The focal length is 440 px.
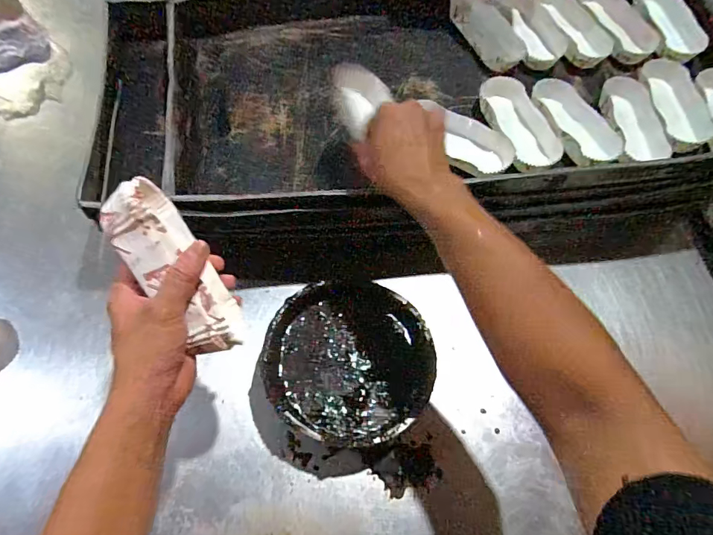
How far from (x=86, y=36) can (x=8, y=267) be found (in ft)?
1.505

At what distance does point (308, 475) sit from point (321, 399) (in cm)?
8.9

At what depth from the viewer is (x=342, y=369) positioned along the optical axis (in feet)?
1.748

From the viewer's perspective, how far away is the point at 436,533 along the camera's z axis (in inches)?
19.71

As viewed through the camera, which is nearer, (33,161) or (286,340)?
(286,340)

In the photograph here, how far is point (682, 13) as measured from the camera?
0.702 meters

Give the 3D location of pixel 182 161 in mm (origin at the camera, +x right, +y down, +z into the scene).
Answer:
(-224, -136, 565)

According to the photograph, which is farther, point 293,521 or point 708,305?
point 708,305

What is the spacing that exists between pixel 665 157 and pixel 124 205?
25.61 inches

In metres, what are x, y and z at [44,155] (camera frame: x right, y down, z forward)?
(-0.483, -0.173, 0.672)

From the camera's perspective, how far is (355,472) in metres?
0.517

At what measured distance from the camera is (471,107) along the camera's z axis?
2.084 feet

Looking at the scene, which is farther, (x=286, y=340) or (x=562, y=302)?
(x=286, y=340)

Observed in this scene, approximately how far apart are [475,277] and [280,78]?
468 millimetres

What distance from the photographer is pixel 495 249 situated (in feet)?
1.209

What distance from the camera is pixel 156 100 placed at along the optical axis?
62.1 cm

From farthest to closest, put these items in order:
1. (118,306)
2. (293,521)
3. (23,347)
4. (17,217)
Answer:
(17,217) → (23,347) → (293,521) → (118,306)

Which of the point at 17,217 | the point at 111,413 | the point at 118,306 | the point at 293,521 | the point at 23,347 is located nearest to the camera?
the point at 111,413

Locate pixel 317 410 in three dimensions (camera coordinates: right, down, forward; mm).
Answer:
(-47, 167, 511)

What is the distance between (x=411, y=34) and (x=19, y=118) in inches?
24.85

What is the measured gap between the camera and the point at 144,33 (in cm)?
61.9

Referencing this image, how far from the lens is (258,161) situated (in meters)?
0.599

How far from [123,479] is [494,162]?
0.518m
